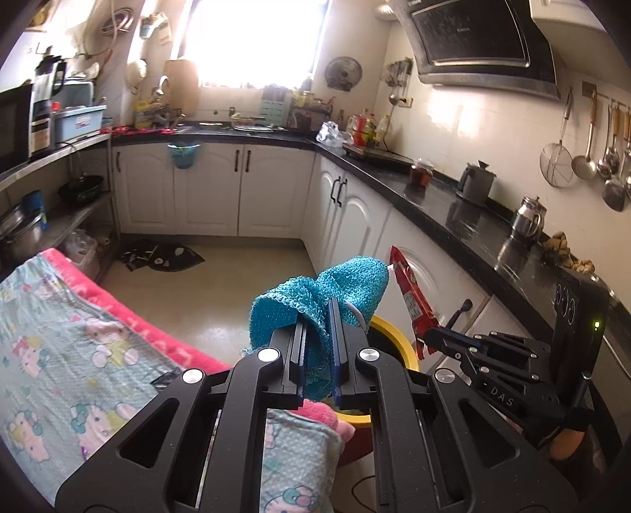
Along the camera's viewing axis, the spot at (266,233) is 1.56 metres out.
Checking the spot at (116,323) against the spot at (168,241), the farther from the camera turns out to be the spot at (168,241).
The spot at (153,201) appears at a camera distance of 1.23 metres.
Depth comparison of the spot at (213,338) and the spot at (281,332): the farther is the spot at (213,338).
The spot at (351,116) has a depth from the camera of 1.68 metres.
